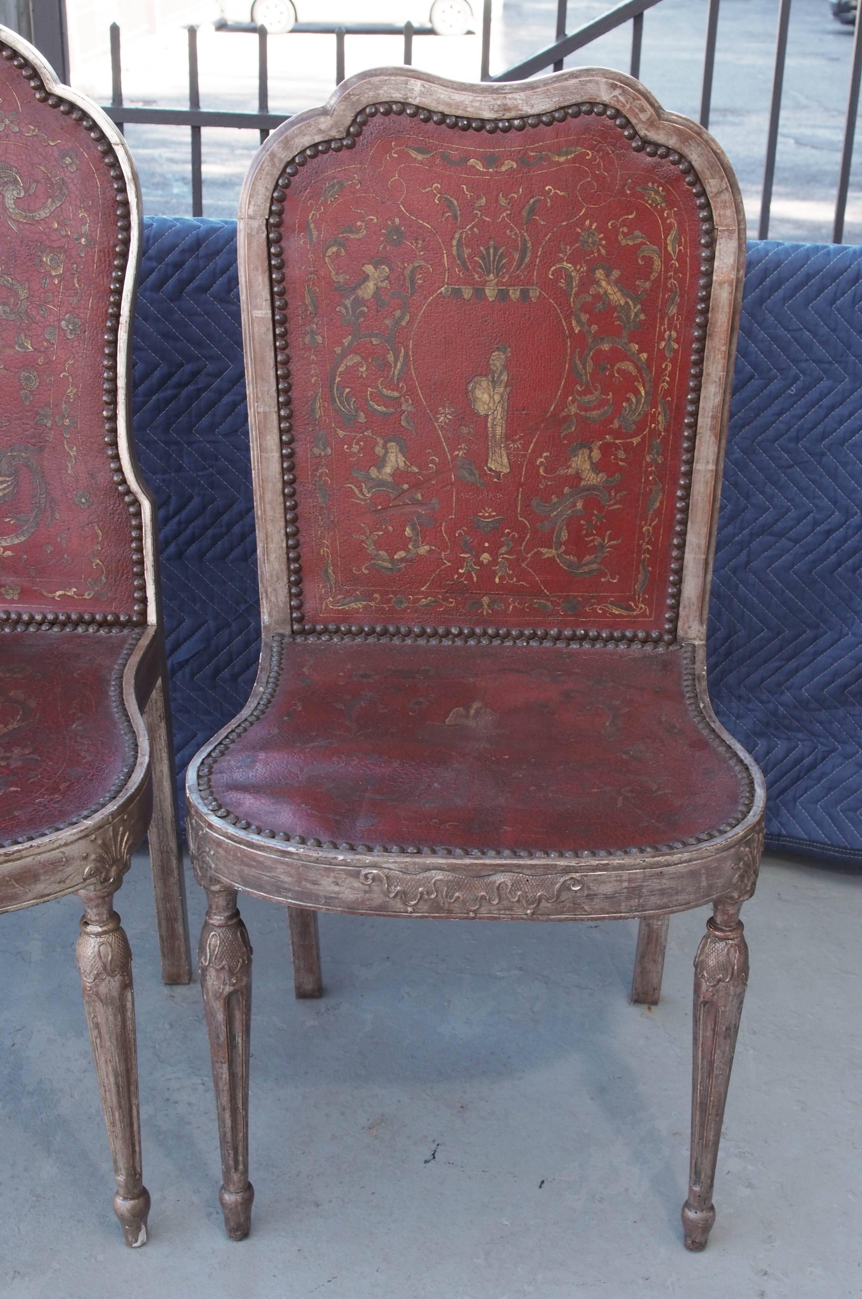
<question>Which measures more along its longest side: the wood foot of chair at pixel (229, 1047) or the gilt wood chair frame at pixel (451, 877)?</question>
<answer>the gilt wood chair frame</answer>
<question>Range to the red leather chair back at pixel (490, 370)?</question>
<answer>1.92 meters</answer>
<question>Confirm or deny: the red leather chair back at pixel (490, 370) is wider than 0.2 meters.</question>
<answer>yes</answer>
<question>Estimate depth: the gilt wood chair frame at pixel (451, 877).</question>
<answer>1.66 meters</answer>
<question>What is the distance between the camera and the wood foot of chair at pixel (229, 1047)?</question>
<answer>1.75 meters</answer>
